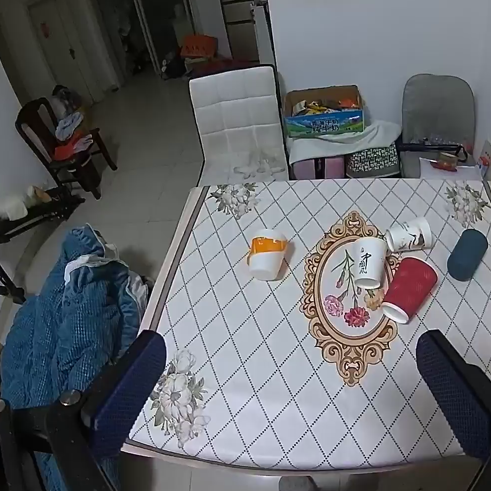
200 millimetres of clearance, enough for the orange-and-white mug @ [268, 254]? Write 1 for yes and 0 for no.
1

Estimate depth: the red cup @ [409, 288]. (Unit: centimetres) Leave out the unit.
54.7

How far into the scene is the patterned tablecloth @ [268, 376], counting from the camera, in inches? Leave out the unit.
21.2

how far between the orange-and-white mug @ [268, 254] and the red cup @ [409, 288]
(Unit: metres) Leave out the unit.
0.294

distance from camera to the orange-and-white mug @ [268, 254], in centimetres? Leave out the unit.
63.7

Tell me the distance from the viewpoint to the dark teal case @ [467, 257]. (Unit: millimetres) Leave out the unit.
581

